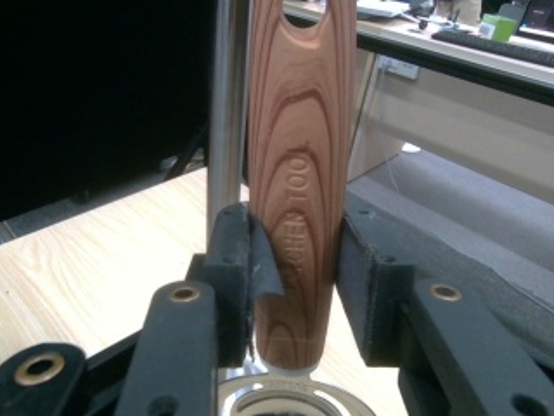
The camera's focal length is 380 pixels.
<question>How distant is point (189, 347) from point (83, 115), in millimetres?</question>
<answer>about 1283 millimetres</answer>
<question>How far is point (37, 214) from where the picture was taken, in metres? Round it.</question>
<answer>about 1.34 metres</answer>
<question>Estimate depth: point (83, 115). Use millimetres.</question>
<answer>about 1149 millimetres</answer>
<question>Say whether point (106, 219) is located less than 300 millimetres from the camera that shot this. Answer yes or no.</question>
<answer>no</answer>
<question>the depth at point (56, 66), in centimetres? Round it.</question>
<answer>about 100 centimetres</answer>
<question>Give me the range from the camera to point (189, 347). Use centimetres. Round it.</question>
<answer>about 6 centimetres</answer>
